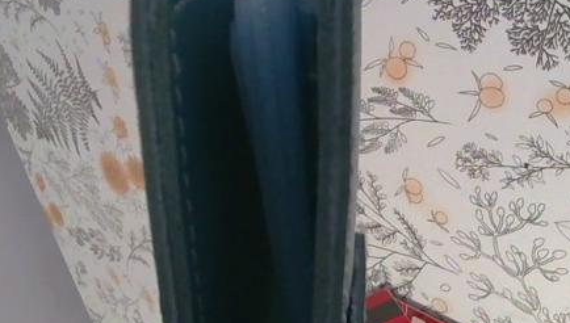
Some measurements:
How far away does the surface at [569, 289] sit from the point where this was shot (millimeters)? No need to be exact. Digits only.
240
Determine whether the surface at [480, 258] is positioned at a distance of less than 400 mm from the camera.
Yes
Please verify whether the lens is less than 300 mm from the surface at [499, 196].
Yes
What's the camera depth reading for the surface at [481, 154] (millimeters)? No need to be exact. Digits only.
244
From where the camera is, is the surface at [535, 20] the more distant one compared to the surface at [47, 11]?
No
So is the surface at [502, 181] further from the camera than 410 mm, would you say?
No
